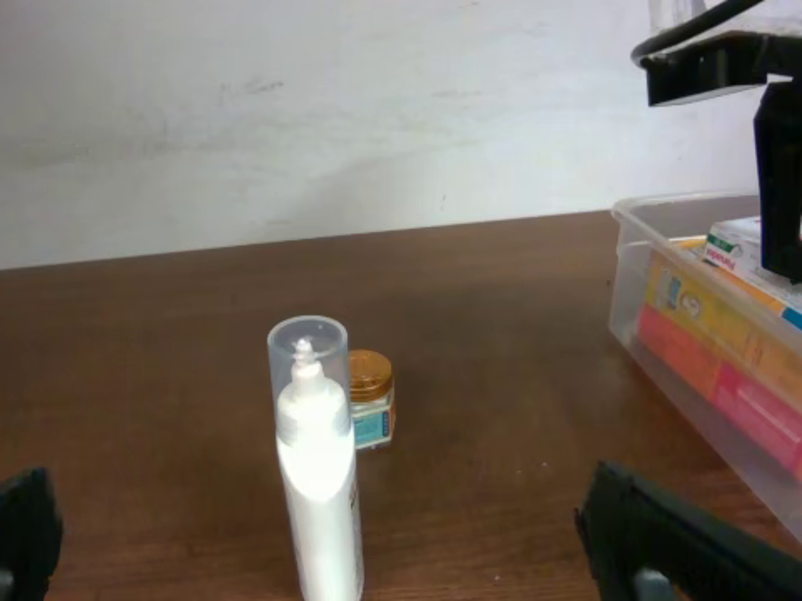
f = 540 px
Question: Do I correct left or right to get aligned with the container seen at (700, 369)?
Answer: Right.

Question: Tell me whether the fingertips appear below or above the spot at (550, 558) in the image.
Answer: Above.

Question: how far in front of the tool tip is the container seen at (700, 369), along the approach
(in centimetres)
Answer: 19.9 cm.

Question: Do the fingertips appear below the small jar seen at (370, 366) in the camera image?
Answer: Yes.

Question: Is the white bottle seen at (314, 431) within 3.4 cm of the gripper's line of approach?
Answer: No.

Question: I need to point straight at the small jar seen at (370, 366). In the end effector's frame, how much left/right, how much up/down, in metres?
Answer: Right by 0.026 m / down by 0.101 m.

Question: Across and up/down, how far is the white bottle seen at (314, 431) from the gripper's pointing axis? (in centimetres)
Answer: Left by 0.3 cm / down by 5.3 cm.

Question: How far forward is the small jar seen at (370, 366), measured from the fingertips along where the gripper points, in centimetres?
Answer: 19.8 cm.

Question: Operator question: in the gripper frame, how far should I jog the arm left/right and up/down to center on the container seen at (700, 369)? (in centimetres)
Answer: Right by 22.3 cm / down by 10.4 cm.

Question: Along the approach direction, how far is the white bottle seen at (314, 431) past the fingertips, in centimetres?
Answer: 8.1 cm.

